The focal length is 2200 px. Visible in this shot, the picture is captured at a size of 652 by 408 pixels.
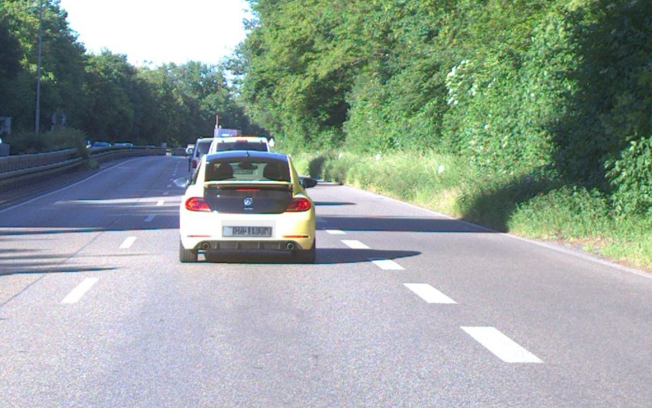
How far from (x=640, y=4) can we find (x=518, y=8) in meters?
13.8

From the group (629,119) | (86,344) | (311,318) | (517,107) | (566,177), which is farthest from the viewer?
(517,107)

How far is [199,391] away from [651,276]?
14.0m

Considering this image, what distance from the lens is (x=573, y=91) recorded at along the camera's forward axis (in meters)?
46.3

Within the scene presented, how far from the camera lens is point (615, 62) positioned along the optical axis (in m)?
41.7

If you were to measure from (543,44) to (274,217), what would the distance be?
2946 cm

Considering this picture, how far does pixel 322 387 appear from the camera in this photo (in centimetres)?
1440

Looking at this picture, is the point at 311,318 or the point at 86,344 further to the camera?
the point at 311,318

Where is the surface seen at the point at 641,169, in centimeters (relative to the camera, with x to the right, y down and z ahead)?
(554, -60, 3884)

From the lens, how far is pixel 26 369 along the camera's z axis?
49.9 feet

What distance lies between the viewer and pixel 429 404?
44.6 ft

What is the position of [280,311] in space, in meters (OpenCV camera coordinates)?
(-0.43, 0.99, 20.47)

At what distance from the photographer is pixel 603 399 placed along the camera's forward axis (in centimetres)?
1382

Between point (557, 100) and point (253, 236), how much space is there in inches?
966

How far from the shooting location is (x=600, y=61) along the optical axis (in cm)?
4090

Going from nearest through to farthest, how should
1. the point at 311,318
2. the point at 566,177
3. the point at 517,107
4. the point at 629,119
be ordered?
the point at 311,318, the point at 629,119, the point at 566,177, the point at 517,107

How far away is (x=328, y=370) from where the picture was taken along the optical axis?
50.2ft

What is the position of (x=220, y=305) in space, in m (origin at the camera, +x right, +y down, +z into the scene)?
(-1.02, 0.97, 21.34)

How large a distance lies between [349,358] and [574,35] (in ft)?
115

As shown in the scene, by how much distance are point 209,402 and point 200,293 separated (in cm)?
953

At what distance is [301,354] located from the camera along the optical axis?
1662cm

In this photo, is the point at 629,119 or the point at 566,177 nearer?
the point at 629,119
